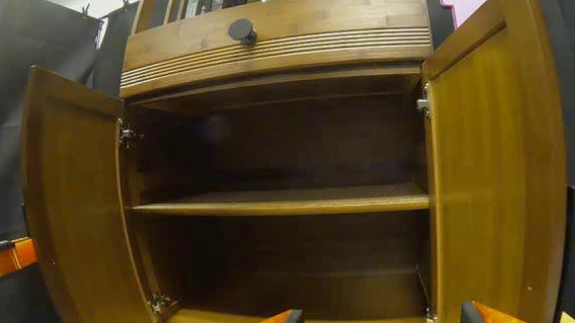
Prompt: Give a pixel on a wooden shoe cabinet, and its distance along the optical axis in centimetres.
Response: (x=275, y=38), 49.8 cm

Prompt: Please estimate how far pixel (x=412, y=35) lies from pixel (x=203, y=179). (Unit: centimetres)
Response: About 66.3 cm.

